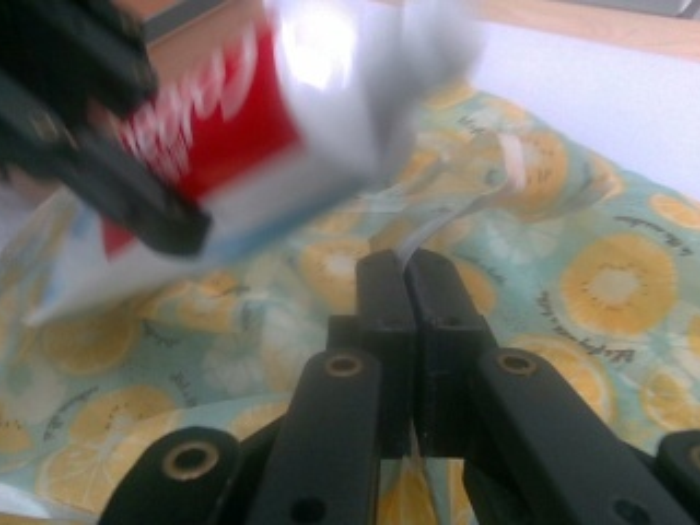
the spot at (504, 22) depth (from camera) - 0.43 metres
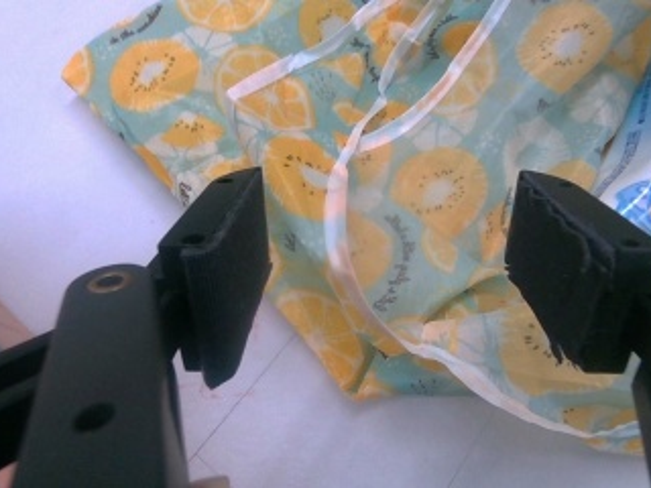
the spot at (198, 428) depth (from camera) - 0.19 metres
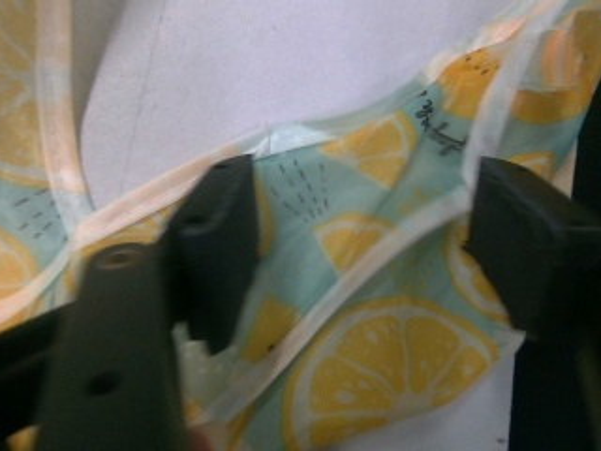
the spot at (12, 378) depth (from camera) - 0.07 metres
